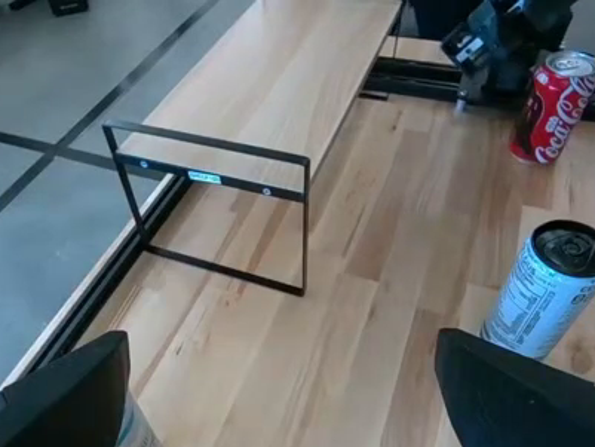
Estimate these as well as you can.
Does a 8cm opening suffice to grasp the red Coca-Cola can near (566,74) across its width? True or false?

True

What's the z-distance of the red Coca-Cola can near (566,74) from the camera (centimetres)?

53.4cm

